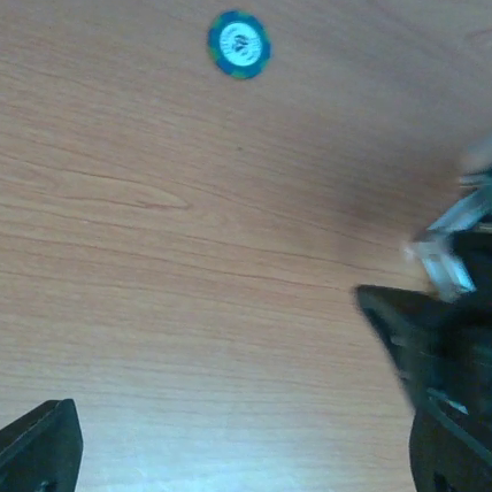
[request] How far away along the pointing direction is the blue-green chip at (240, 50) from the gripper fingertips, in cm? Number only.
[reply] 23.2
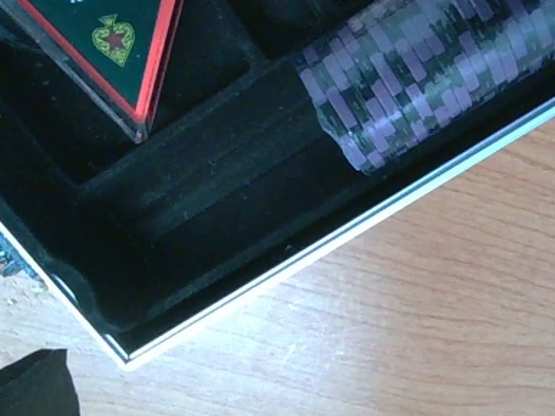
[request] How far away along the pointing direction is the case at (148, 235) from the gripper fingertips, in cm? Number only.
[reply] 9.6
